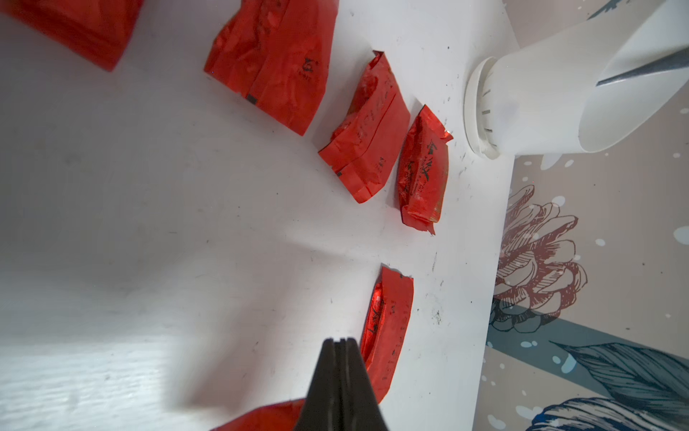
- So how far away from us is the point at (548,234) in this picture?
- approx. 17.4 inches
- How far does the point at (495,95) sit from the point at (231,227)?
- approx. 11.7 inches
- Which is the more distant of the point at (495,95) and the point at (244,105)?
- the point at (495,95)
- Which of the point at (123,269) and the point at (453,154) is at the greater distance from the camera?
- the point at (453,154)
